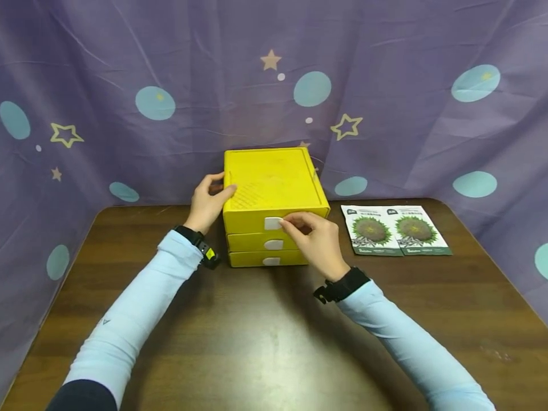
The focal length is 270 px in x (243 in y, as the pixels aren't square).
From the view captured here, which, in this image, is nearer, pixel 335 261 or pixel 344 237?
pixel 335 261

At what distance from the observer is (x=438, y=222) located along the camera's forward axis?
2.513 ft

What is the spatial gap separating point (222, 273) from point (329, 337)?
0.259 m

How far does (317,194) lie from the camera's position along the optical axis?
1.664 ft

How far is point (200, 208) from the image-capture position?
0.454 metres

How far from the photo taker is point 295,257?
57.9cm

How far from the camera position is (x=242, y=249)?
564mm

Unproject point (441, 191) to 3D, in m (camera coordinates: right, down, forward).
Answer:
(0.452, -0.042, 0.805)

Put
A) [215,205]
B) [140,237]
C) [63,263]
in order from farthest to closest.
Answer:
[140,237] > [63,263] > [215,205]

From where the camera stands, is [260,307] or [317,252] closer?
[317,252]

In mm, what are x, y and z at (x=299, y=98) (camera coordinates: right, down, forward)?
(48, -233, 539)

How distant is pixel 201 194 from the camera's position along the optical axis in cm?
47.3

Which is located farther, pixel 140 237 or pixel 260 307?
pixel 140 237

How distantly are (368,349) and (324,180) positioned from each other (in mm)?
423

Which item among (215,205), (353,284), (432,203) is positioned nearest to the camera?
(353,284)

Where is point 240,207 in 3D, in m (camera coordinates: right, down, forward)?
(-0.060, 0.004, 0.475)

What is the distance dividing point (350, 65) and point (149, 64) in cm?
34.7

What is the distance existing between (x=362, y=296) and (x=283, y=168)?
296 millimetres

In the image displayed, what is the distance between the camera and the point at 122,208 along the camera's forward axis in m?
0.728

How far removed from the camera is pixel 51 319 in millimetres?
502

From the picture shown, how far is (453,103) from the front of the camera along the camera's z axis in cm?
60.6

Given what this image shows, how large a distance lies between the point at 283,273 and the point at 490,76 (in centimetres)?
58.2

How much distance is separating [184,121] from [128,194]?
32.2 centimetres
